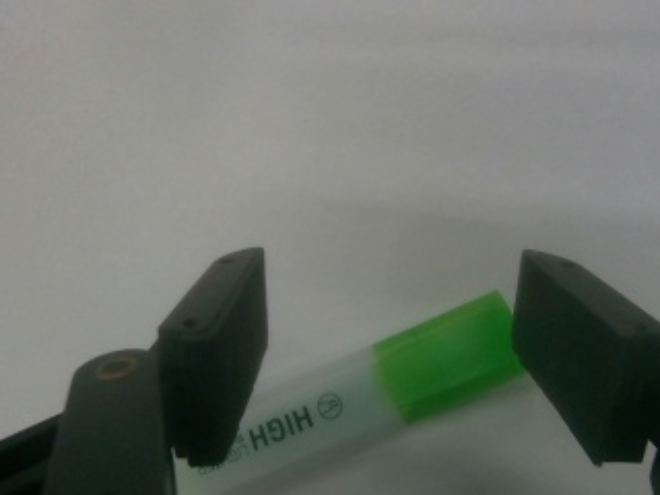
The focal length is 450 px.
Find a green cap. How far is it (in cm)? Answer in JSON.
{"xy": [448, 357], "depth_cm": 13.4}
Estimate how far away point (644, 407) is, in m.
0.068
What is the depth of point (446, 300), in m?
0.147
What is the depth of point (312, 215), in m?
0.162
